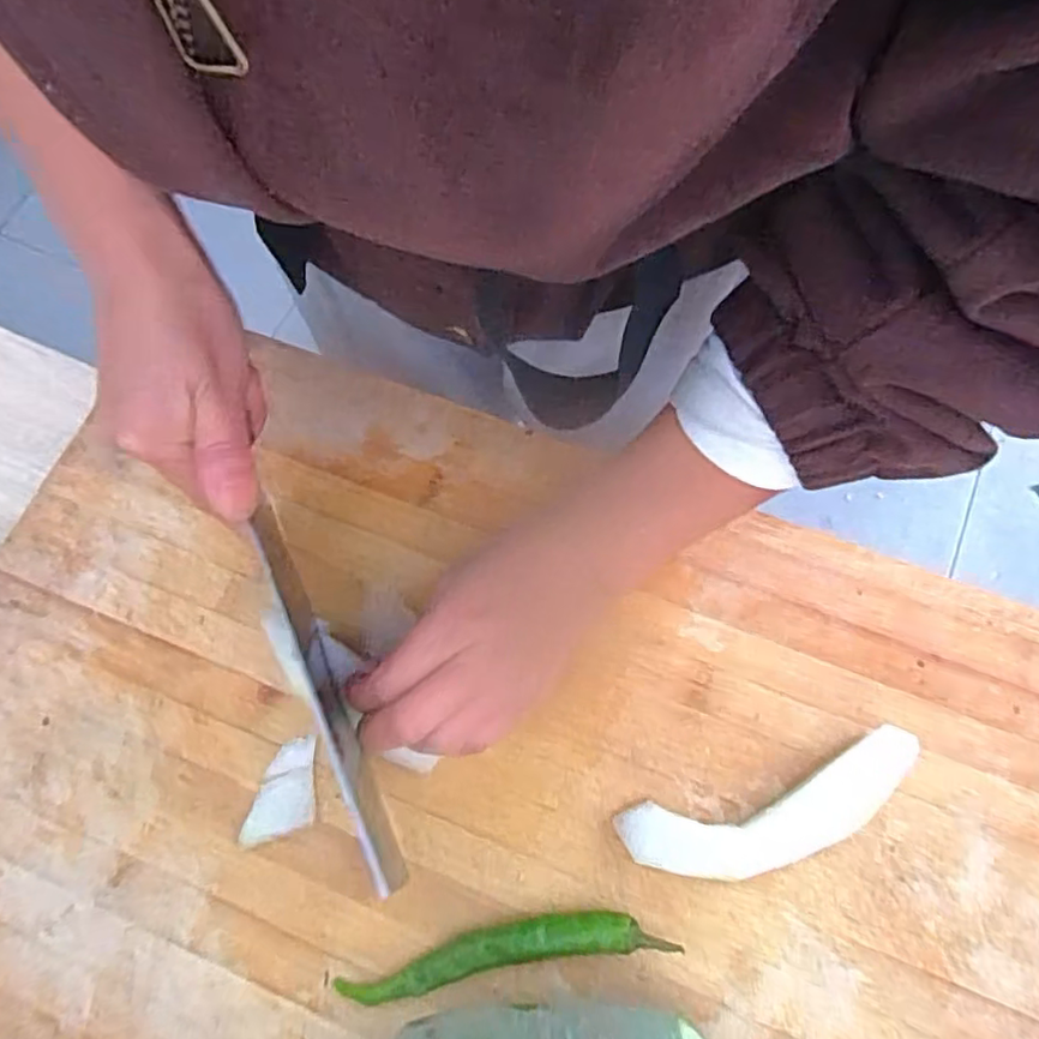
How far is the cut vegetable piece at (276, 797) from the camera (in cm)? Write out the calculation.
Endpoints: (312, 735), (264, 843)
Real span ≈ 5.3 cm
Span in the image = √((312 − 264)² + (843 − 735)²) = 118 px
Focal length ≈ 730 px
Distance from the camera = focal length × real span / span in the image = 730 × 5.3 / 118 = 32.8 cm
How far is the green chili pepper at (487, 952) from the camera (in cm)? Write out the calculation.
Endpoints: (333, 981), (641, 928)
Real span ≈ 12.9 cm
Span in the image = √((641 − 333)² + (981 − 928)²) = 313 px
Distance from the camera = focal length × real span / span in the image = 730 × 12.9 / 313 = 30.1 cm
